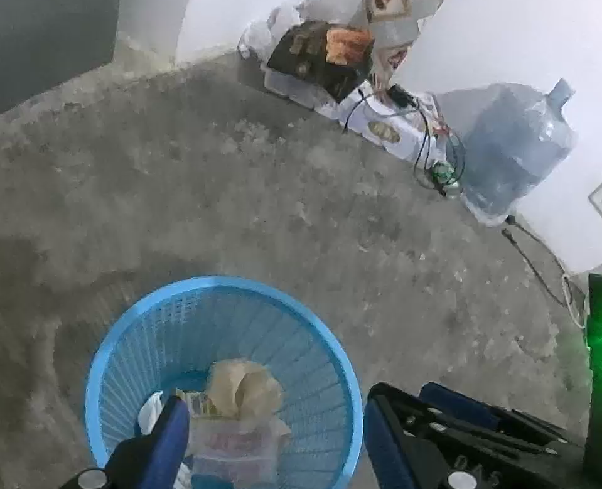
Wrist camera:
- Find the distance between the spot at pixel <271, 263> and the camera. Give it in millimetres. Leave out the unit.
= 694
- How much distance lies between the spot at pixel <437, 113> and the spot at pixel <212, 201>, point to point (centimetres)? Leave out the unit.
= 78.6
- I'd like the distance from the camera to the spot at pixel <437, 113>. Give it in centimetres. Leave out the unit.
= 112.0
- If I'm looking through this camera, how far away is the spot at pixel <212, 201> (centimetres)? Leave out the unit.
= 72.7
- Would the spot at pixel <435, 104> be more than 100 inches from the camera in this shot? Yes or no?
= No.
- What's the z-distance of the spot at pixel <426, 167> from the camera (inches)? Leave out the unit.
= 42.9
